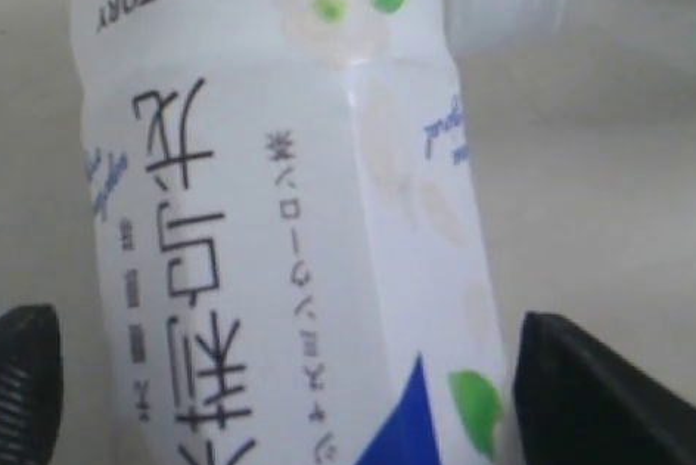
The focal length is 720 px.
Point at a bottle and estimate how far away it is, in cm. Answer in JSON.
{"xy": [310, 366], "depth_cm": 9.2}
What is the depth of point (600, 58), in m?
0.162
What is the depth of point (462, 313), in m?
0.102
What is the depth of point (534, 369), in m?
0.112
